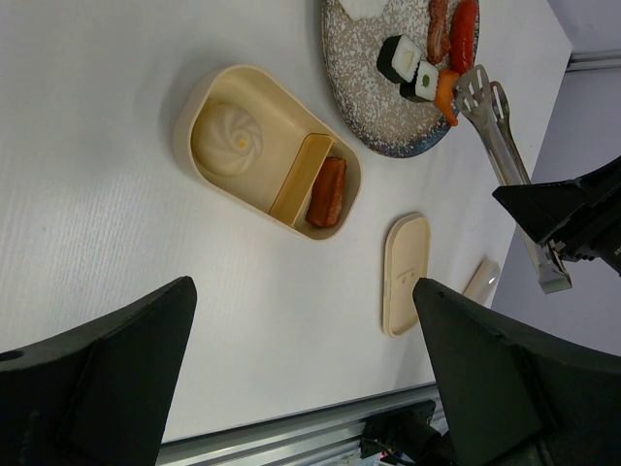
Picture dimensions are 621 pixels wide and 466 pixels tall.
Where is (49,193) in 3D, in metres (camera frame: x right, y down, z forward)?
(-0.184, -0.030, 0.261)

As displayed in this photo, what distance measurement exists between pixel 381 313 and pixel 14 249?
434 millimetres

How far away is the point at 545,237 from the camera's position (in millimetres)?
352

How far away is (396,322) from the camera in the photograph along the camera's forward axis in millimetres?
570

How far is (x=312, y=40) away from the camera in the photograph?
1.198ft

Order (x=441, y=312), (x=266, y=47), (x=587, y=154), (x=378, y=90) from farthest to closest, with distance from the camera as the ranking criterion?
(x=587, y=154) → (x=378, y=90) → (x=266, y=47) → (x=441, y=312)

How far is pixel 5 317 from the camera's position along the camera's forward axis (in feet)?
0.863

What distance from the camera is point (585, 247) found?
1.101 feet

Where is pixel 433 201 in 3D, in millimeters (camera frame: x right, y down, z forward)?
(180, -52, 562)

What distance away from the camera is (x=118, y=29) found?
0.264 metres

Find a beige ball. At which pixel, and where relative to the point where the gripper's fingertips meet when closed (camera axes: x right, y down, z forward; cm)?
[228, 141], offset (-6.3, -9.4, 14.7)

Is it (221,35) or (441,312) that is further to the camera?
(221,35)

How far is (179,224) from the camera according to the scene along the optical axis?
1.072 feet

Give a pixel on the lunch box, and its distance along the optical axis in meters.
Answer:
[281,116], 0.360 meters

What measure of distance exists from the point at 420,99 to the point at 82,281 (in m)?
0.400

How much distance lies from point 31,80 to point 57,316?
16.7cm

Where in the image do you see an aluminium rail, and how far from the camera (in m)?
(291, 437), 0.487 m

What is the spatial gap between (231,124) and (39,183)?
0.458ft

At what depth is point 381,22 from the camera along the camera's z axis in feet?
1.335

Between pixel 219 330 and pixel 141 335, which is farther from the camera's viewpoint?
pixel 219 330
